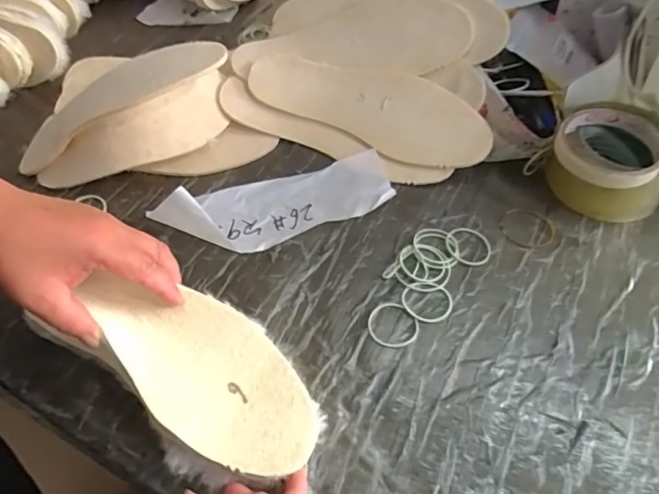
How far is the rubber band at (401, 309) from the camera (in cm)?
41.0
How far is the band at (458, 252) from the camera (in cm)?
45.5
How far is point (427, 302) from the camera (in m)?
0.421
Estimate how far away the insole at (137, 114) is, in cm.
49.4
